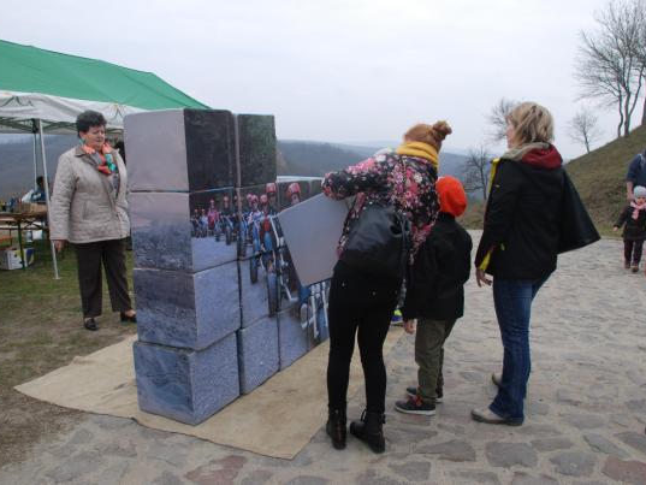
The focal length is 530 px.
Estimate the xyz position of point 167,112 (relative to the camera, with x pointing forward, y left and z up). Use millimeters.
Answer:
(2854, 840, 704)

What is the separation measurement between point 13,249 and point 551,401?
7542 millimetres

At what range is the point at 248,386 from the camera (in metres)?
3.53

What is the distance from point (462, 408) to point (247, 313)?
1488mm

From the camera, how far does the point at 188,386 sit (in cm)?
306

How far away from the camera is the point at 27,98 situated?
648 cm

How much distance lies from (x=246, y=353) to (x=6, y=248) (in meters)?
6.08

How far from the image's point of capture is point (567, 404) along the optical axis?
11.1 ft

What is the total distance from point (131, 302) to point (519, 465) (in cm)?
429

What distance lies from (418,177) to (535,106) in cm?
81

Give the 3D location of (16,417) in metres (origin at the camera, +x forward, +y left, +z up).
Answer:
(3.24, 1.90, -1.08)

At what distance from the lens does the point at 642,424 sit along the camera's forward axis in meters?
3.13

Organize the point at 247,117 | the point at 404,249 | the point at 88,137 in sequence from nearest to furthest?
the point at 404,249, the point at 247,117, the point at 88,137

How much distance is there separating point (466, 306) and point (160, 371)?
11.9 feet

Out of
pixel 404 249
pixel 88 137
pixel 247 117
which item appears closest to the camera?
pixel 404 249

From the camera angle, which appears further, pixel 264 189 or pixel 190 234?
pixel 264 189

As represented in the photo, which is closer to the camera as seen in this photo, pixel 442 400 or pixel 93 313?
pixel 442 400

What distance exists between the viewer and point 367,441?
2.86 metres

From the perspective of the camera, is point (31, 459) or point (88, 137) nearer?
point (31, 459)

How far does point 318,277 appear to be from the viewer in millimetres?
3133

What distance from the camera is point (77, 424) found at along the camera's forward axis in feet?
10.3

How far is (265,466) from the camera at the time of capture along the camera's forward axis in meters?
2.70

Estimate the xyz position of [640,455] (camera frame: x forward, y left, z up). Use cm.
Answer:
(279, -164, -110)
